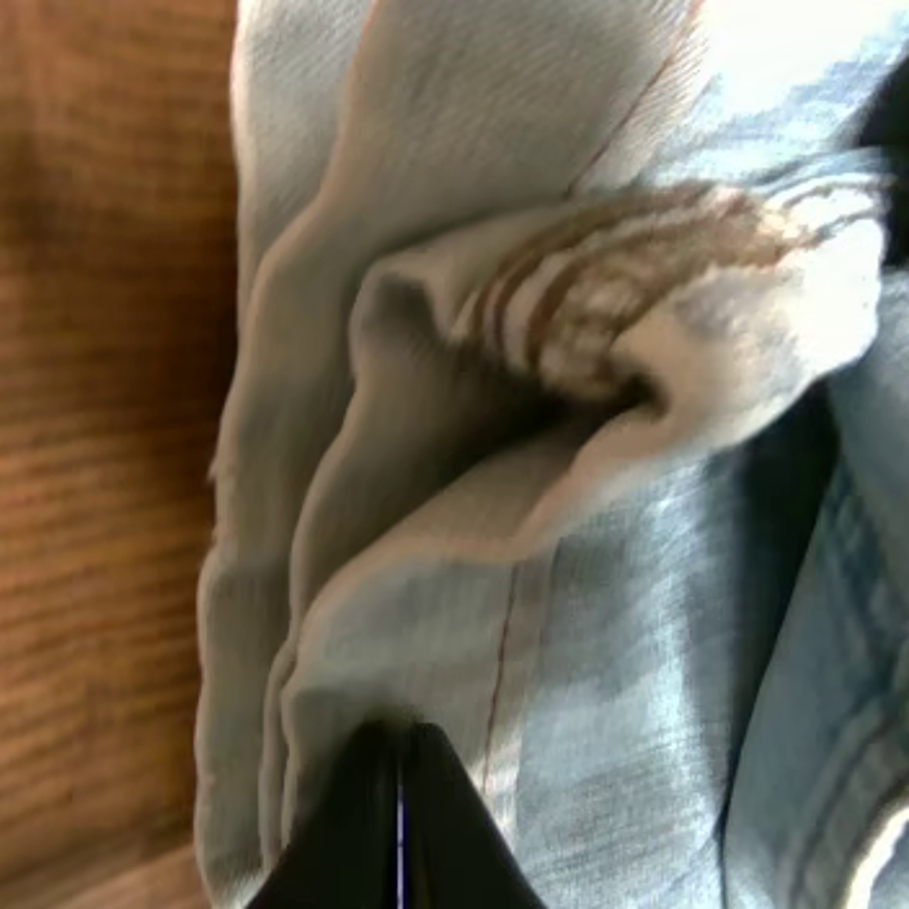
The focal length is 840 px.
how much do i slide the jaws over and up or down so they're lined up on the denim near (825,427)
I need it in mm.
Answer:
right by 49 / up by 34
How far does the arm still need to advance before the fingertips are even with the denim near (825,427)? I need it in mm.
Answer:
17
